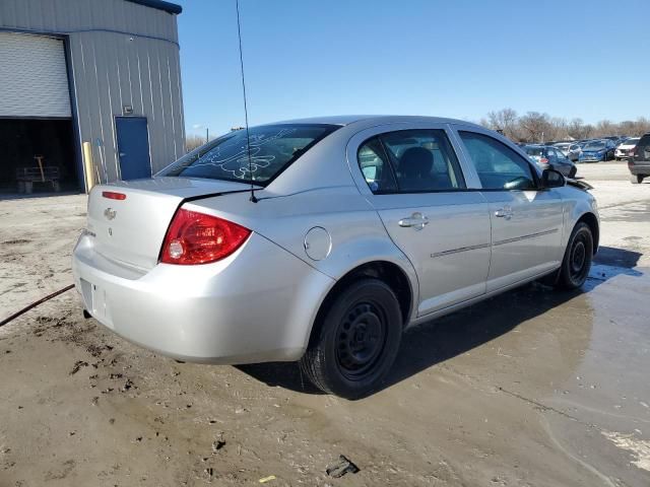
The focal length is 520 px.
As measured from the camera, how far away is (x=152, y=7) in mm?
18609

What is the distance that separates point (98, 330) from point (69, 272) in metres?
2.21

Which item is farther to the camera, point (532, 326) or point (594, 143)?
point (594, 143)

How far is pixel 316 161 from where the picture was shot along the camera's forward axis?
294 centimetres

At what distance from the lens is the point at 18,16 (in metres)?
15.5

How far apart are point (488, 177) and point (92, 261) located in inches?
111

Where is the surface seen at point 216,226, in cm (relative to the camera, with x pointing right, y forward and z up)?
(-51, 246, 8)

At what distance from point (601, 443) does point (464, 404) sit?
2.31 feet

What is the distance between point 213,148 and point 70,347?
1812 millimetres

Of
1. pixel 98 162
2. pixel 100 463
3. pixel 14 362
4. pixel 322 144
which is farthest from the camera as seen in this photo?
pixel 98 162

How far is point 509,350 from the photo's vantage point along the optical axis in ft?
12.2

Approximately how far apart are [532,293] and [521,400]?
229 centimetres

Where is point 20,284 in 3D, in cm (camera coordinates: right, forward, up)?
(-323, 554, -44)

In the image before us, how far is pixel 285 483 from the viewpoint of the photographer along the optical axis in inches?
90.9

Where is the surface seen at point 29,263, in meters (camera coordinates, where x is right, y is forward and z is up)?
(-3.71, 6.56, -0.25)

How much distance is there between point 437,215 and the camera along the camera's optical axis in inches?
131

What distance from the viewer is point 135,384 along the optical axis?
325cm

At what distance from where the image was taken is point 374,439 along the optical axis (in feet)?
8.66

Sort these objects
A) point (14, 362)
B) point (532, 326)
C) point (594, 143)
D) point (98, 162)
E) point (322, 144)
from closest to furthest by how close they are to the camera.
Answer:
point (322, 144) → point (14, 362) → point (532, 326) → point (98, 162) → point (594, 143)

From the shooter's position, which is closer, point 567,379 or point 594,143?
point 567,379

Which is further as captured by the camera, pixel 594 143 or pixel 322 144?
pixel 594 143

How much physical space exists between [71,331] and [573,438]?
363 cm

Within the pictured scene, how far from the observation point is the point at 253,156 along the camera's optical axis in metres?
3.20
